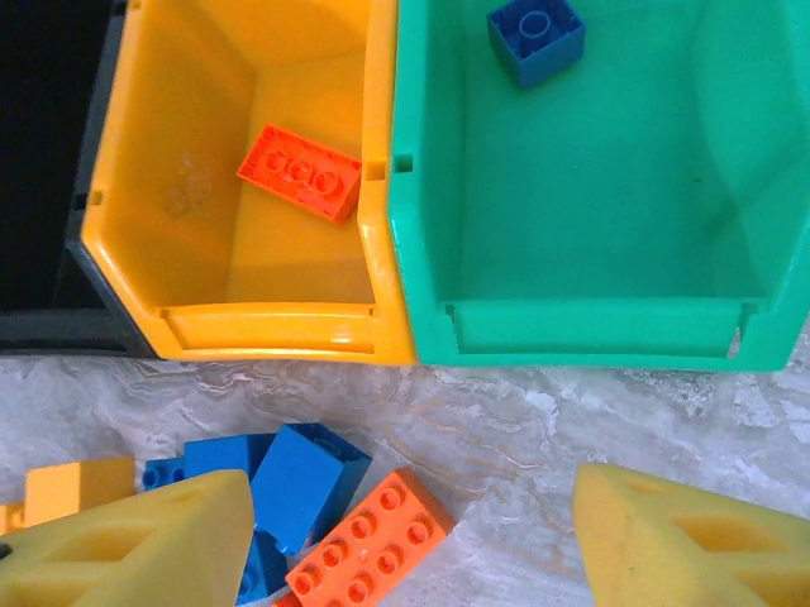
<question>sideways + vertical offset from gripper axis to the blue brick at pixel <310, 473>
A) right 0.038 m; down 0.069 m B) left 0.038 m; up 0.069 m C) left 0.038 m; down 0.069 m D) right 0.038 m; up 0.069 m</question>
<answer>C</answer>
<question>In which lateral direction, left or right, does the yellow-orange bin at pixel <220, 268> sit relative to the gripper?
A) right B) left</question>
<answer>B</answer>
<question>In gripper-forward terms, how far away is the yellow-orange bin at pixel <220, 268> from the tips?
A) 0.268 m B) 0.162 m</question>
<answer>B</answer>
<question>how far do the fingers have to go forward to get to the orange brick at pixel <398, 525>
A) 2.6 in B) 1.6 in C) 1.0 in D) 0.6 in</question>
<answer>A</answer>
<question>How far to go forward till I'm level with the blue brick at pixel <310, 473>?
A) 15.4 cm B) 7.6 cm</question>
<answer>B</answer>
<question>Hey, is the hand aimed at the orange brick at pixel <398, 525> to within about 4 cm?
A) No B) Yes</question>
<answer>A</answer>
